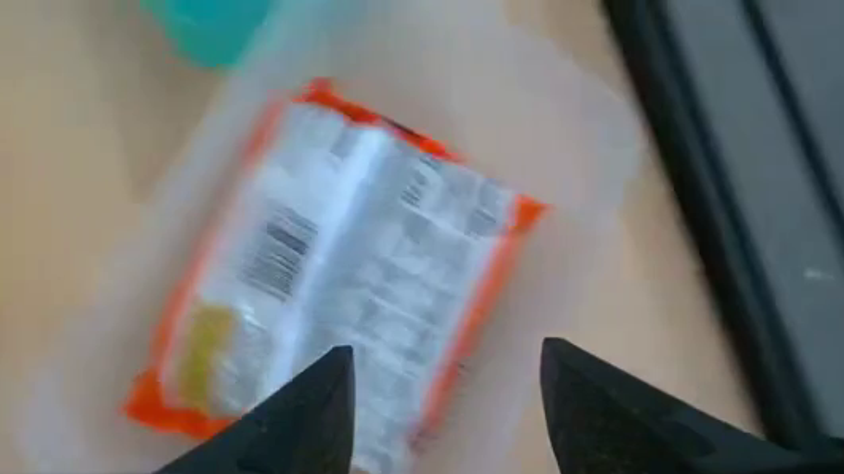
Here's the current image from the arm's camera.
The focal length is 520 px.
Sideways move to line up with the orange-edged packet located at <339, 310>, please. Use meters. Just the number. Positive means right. -0.029
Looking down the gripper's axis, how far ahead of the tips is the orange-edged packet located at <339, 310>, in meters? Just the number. 0.064
